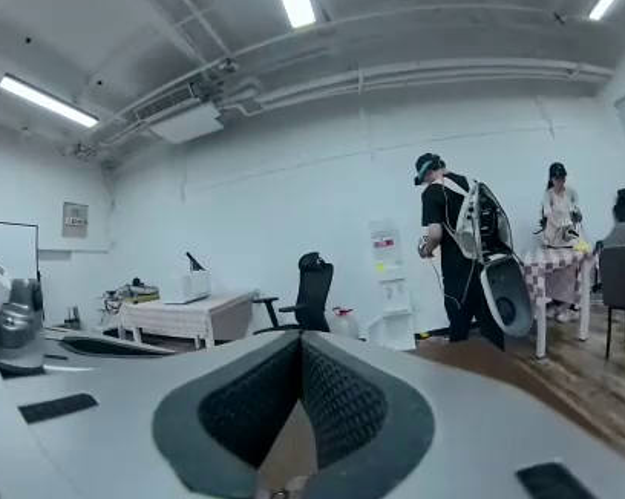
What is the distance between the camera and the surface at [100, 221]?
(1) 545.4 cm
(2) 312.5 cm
(2)
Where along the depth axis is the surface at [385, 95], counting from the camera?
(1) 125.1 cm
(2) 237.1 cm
(2)
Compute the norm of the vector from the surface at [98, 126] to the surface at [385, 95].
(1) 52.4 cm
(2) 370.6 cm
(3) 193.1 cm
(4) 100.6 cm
(2)
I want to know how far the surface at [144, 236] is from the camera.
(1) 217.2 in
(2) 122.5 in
(2)
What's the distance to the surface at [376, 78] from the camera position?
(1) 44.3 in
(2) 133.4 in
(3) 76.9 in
(3)
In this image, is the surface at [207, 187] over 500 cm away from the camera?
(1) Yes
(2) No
(2)
